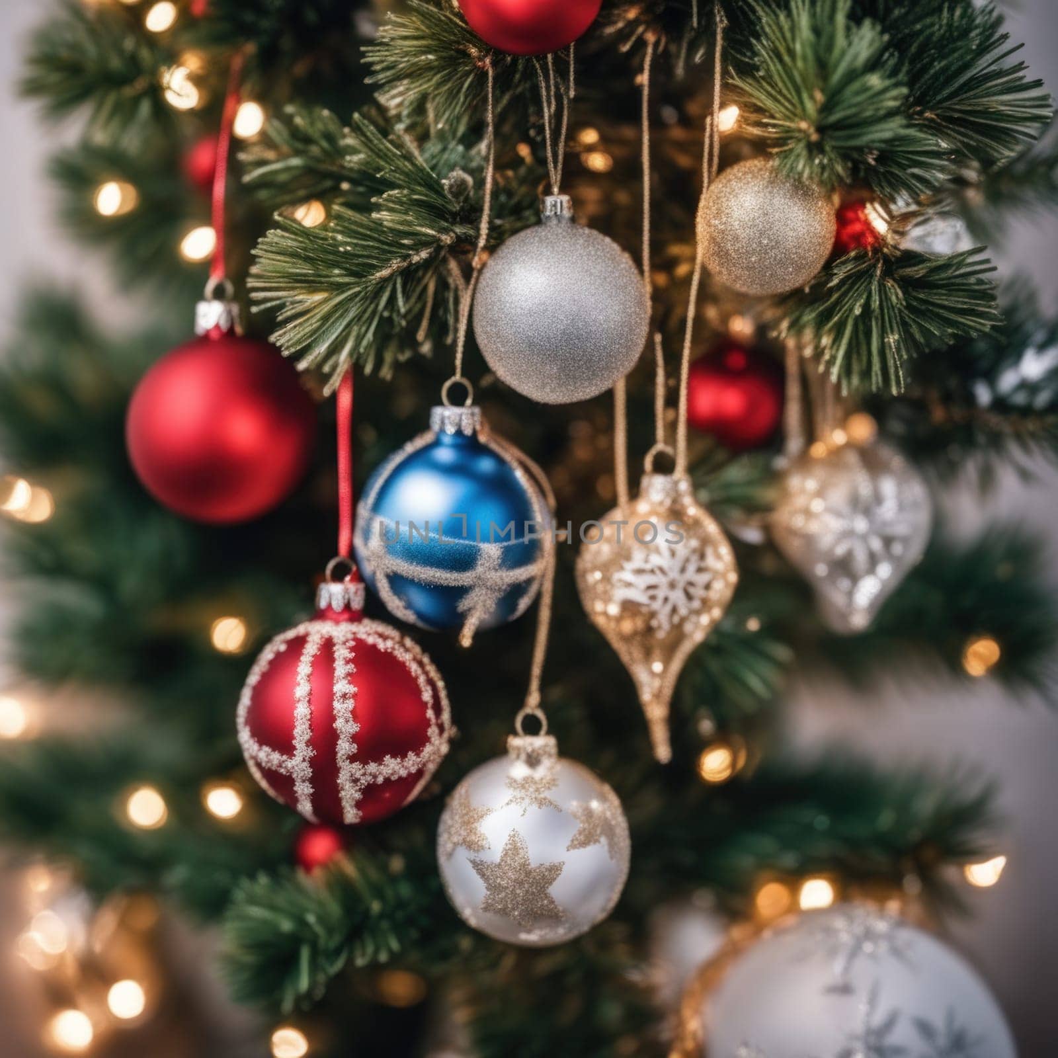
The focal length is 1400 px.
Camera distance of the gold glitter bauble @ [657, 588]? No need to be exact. 20 inches
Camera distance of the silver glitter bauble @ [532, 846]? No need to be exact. 19 inches
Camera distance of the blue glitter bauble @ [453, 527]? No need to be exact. 19 inches
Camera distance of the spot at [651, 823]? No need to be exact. 24 inches
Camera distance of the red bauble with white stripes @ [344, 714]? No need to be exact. 19 inches
